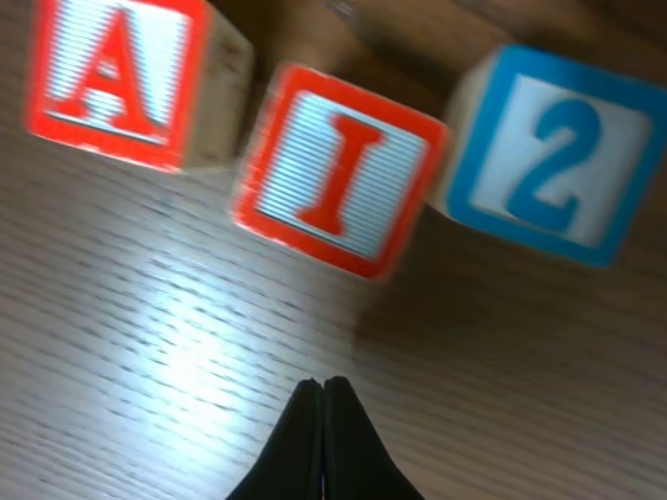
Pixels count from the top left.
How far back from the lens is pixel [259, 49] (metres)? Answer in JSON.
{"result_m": 0.102}
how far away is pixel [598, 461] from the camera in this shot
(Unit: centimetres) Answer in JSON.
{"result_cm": 11.8}
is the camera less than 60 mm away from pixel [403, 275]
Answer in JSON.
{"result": false}
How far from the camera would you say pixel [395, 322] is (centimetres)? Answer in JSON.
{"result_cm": 11.4}
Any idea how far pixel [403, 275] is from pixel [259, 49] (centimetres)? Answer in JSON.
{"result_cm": 6.3}
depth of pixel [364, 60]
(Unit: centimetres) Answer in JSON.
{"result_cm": 10.1}
